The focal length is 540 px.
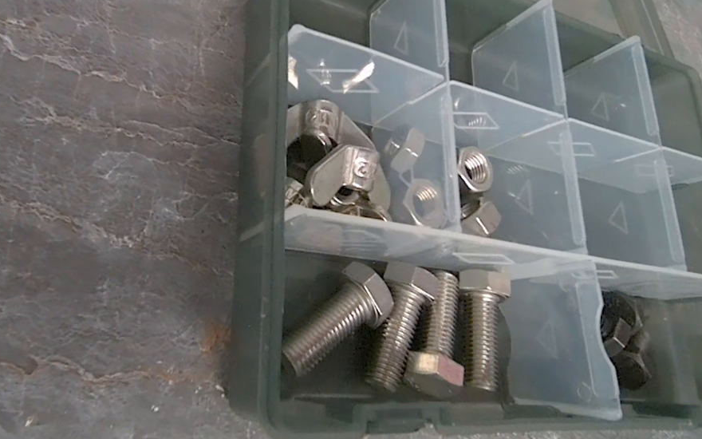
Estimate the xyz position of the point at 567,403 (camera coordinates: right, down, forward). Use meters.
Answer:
(0.092, 0.074, 0.259)

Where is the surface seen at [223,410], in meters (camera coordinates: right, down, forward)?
(-0.050, 0.068, 0.207)

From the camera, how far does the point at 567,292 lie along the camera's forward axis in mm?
260

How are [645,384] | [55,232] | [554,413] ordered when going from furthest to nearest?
[645,384] → [554,413] → [55,232]

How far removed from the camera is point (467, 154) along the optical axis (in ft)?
0.951

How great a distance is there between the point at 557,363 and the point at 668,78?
21.4 centimetres

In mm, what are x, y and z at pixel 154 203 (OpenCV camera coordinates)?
(-80, -6, 207)

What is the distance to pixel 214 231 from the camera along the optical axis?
0.219 m

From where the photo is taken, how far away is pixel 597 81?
342 millimetres

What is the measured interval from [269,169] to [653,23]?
33.3 centimetres

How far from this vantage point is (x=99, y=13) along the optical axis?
20.8 cm

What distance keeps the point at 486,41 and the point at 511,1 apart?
0.109ft

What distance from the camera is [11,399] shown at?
0.168m

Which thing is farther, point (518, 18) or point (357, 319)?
point (518, 18)

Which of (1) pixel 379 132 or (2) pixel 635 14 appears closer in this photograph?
(1) pixel 379 132

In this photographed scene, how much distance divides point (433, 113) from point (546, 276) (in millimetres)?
93

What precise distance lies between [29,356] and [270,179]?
0.330ft

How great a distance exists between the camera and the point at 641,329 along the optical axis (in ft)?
1.108

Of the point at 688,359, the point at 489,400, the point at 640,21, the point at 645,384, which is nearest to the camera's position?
the point at 489,400

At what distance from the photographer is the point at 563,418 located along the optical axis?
0.242 meters

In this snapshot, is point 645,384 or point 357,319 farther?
point 645,384

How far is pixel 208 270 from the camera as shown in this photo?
215mm
